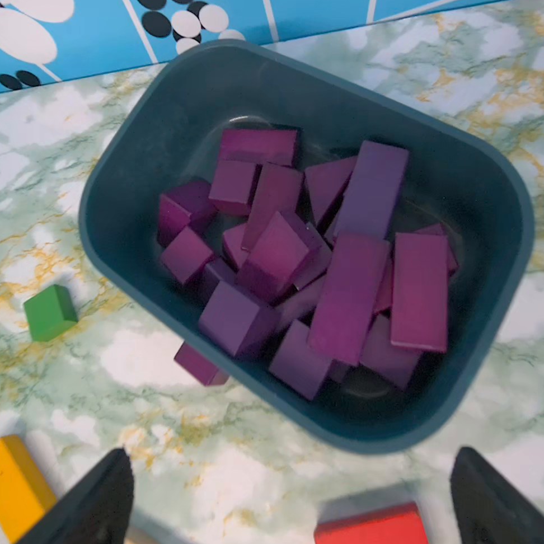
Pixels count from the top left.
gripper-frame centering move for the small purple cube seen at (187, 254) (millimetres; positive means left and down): +64, +24
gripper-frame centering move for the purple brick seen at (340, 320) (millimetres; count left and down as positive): -31, +31
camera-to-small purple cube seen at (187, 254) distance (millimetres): 251
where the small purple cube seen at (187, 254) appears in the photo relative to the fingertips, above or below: above
